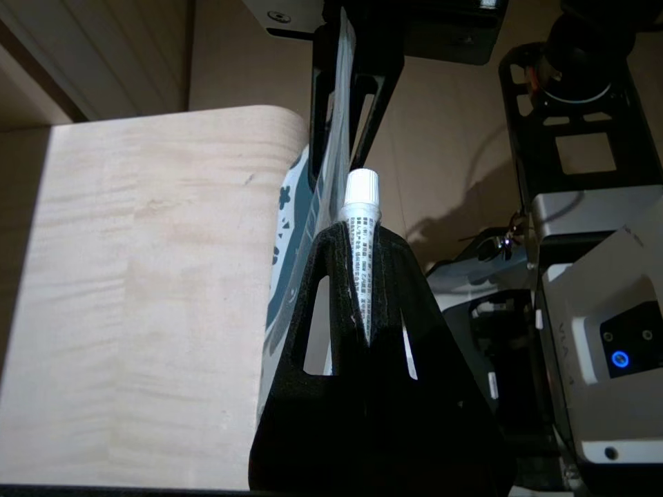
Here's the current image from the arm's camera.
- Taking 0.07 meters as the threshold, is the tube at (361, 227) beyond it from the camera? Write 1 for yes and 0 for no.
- 1
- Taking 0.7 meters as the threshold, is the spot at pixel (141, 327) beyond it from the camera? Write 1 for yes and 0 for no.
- 0
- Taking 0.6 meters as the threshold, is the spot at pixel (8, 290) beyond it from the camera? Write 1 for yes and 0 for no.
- 0
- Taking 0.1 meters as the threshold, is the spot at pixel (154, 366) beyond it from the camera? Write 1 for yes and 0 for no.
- 1
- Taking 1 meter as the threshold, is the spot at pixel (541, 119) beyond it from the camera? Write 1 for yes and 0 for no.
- 0
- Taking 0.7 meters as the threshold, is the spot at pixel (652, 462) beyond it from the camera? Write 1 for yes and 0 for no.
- 0
